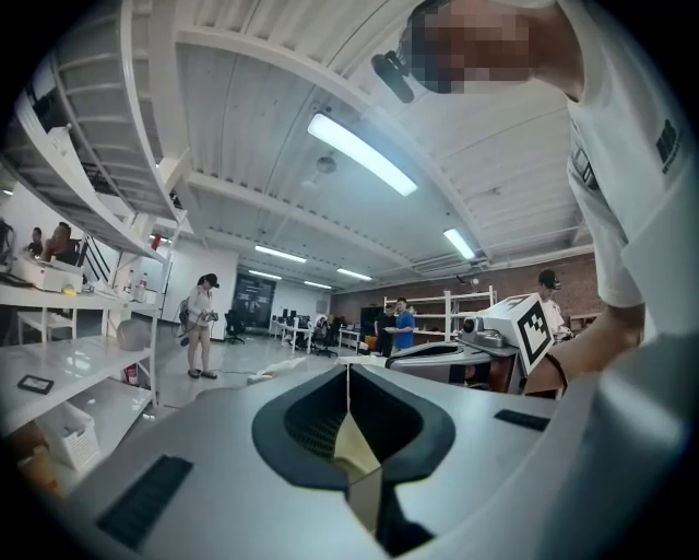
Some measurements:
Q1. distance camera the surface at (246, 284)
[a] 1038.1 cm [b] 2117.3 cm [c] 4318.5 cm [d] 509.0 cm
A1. [d]

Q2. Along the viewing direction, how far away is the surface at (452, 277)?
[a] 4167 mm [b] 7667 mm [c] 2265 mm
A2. [a]

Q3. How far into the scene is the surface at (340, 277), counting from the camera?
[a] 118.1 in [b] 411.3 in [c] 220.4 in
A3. [c]

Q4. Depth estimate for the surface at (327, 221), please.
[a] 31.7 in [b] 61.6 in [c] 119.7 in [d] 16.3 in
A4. [c]

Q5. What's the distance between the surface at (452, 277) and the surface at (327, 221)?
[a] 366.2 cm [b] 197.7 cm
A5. [a]

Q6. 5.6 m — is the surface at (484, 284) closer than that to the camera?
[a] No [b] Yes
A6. [b]

